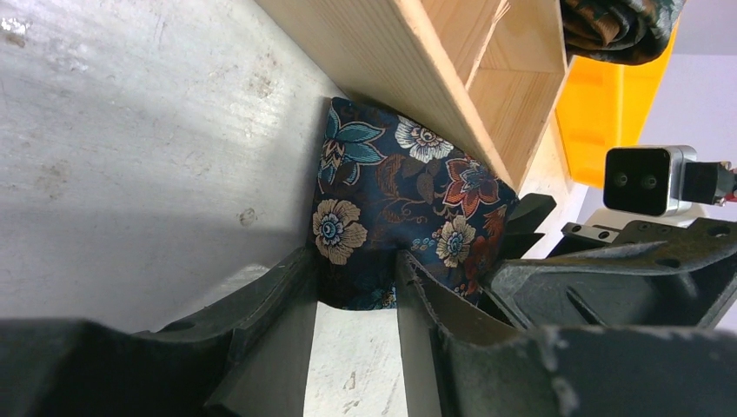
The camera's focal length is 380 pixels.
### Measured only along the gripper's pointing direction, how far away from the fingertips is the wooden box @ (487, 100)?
approximately 11.4 cm

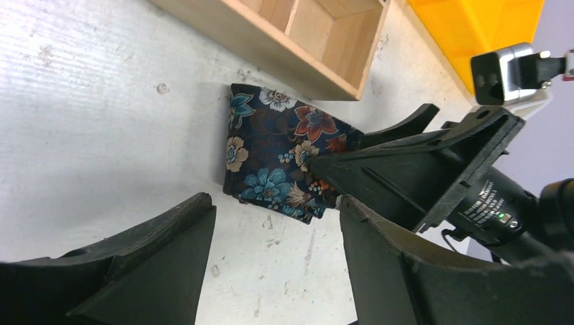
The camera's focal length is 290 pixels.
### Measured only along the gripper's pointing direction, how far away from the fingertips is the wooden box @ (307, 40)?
approximately 16.3 cm

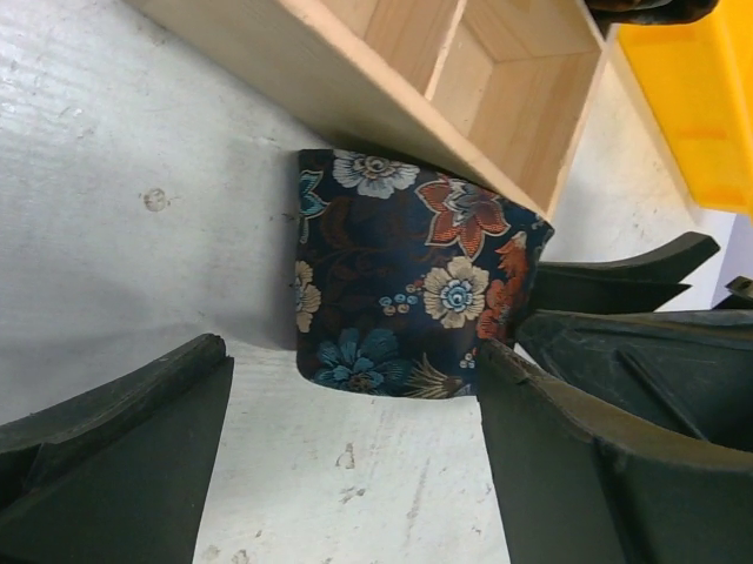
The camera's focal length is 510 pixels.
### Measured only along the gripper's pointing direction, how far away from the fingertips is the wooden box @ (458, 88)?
approximately 12.8 cm

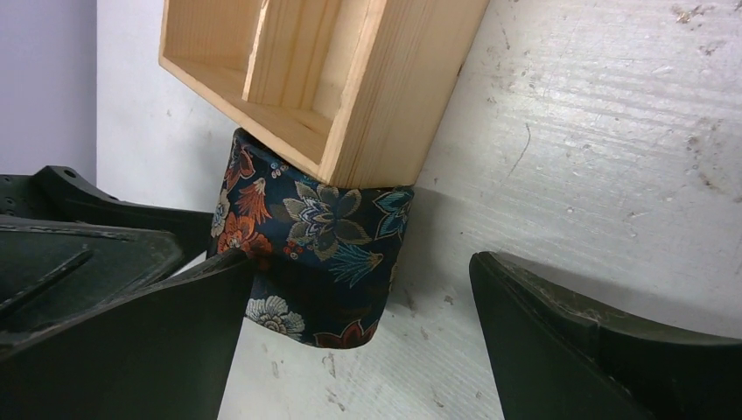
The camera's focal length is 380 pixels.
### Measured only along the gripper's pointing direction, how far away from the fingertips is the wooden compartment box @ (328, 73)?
approximately 9.9 cm

